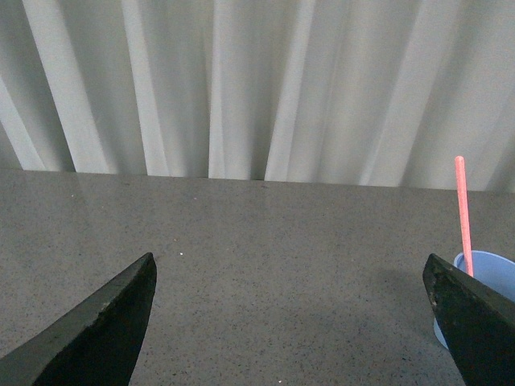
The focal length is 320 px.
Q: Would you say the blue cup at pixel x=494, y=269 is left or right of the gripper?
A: right
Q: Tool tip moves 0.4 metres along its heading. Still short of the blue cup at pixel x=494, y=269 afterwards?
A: no
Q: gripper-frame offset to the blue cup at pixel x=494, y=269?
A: right: 0.252 metres, down: 0.174 metres, forward: 0.185 metres
